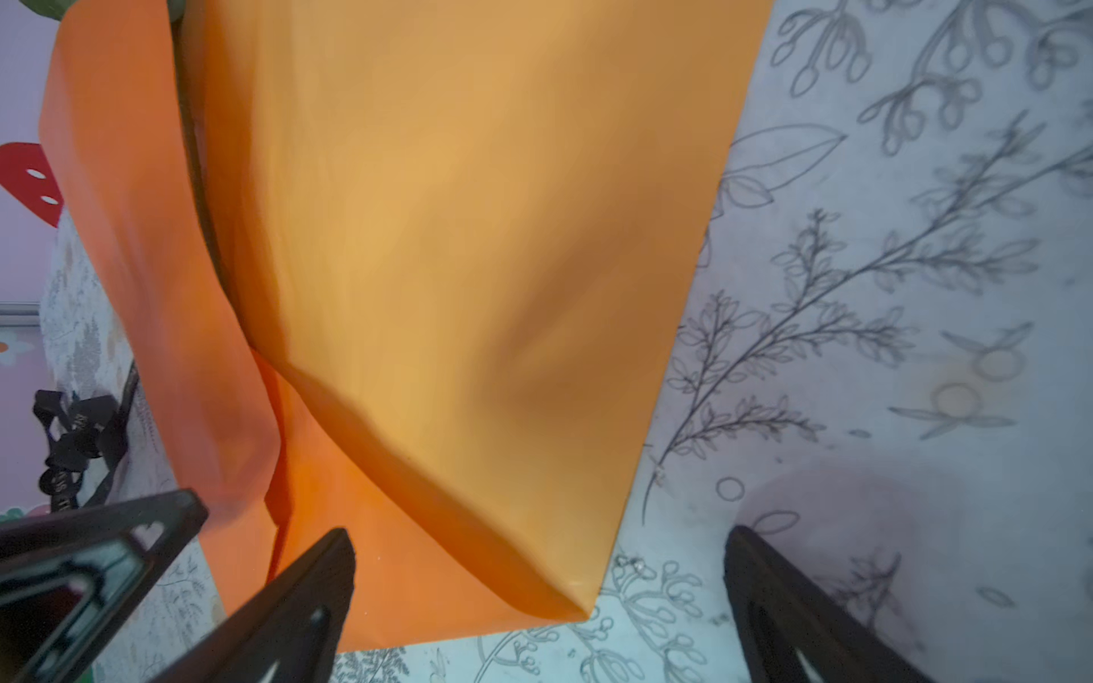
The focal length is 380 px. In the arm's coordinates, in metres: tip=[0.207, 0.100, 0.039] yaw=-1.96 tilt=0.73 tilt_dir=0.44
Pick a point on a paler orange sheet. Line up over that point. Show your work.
Paler orange sheet: at (461, 164)
Going straight down, the gripper lands at: (588, 505)
Error right in the picture ~ -0.046 m
Error up in the picture ~ 0.107 m
Picture right, in the arm's axes = (cos(yaw), sin(yaw)) = (cos(-1.96), sin(-1.96)) = (-0.379, -0.925)
Picture up, in the arm's axes = (-sin(yaw), cos(yaw)) = (0.925, -0.379)
Move = error right * picture right + error up * picture up = -0.046 * (-0.379, -0.925) + 0.107 * (0.925, -0.379) = (0.116, 0.002) m
New position = tip + move = (0.207, 0.100) + (0.116, 0.002) = (0.323, 0.102) m
Distance to move = sqrt(0.116**2 + 0.002**2) = 0.116 m
Already lined up (within 0.02 m)? 0.116 >= 0.02, so no
